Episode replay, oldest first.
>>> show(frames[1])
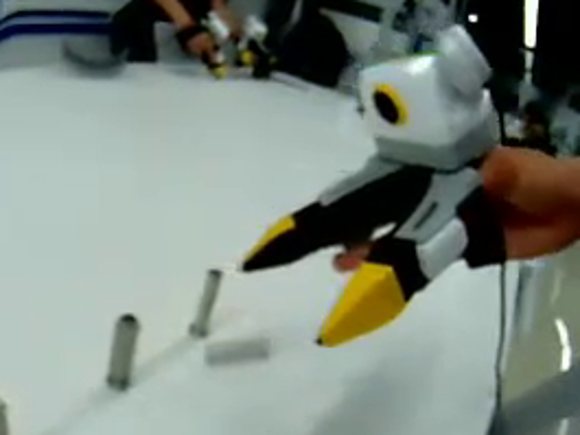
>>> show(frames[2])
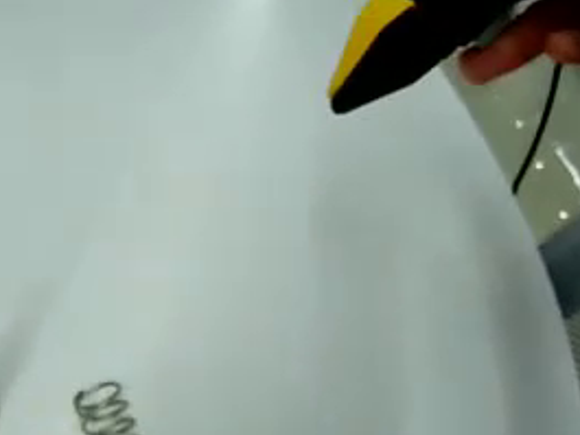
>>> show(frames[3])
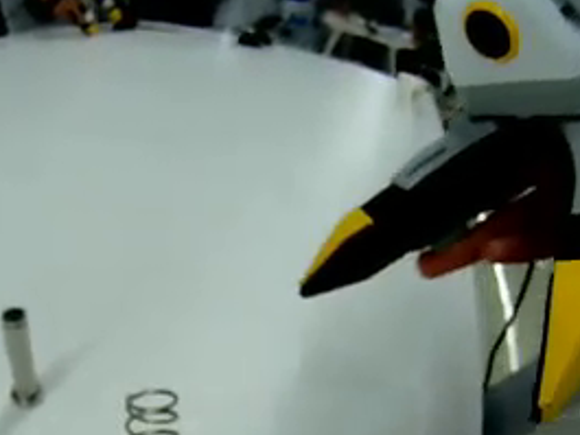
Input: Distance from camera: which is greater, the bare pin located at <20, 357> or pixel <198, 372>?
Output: pixel <198, 372>
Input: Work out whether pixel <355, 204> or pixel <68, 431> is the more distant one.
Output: pixel <355, 204>
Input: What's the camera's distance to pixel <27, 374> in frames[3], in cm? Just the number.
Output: 17.9
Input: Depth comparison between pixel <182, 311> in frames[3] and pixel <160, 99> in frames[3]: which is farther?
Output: pixel <160, 99> in frames[3]
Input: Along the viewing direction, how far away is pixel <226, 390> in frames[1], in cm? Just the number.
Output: 30.4
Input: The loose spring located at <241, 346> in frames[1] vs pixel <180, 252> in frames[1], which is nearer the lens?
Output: loose spring located at <241, 346> in frames[1]
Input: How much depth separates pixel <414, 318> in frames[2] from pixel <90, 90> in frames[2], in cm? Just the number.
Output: 7.5
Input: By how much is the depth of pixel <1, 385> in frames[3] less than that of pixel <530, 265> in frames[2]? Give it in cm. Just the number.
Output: 4.9
